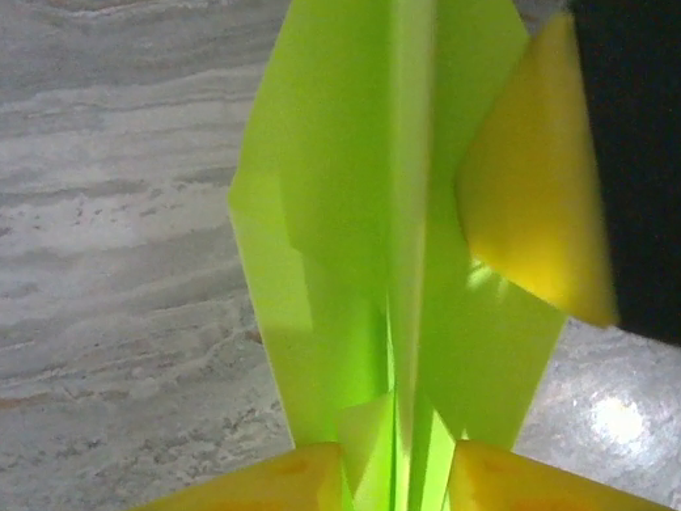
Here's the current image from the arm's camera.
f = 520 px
Need the left-right offset of the paper plane at 367,211 wrt the fingertips. A rough figure will do. Tell me briefly. 4 millimetres to the left or so.
How deep is the paper plane at 367,211 relative to the fingertips, in the gripper's pointing direction? A rough figure will do. Tell me briefly. 11 millimetres more.
